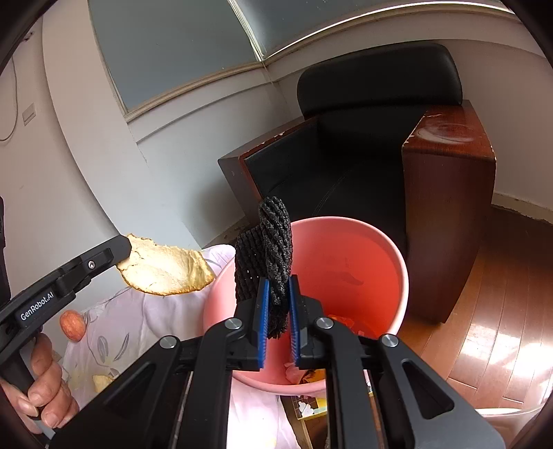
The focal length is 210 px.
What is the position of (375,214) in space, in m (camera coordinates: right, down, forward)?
(0.243, -0.032, 0.491)

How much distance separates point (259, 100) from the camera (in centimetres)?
122.5

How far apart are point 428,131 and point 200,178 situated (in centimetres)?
112.3

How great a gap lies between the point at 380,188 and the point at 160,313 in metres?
0.62

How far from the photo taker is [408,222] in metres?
0.38

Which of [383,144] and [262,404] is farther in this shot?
[383,144]

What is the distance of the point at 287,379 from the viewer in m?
0.26

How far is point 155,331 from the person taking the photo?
26.9 centimetres

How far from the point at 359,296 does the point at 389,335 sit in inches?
10.71

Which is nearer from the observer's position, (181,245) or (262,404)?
(262,404)

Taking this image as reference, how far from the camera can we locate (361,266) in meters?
0.28

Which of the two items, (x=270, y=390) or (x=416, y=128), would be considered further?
(x=416, y=128)

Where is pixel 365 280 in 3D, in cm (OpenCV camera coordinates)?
(12.9, 7.8, 28.7)

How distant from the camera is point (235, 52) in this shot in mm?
1015

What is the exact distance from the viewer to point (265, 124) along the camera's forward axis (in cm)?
131.2

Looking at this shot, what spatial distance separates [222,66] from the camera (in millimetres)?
1002

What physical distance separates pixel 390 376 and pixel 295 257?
10.59 inches

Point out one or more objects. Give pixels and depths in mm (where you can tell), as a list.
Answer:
- pink bin [397, 276]: 178 mm
- black foam net [266, 252]
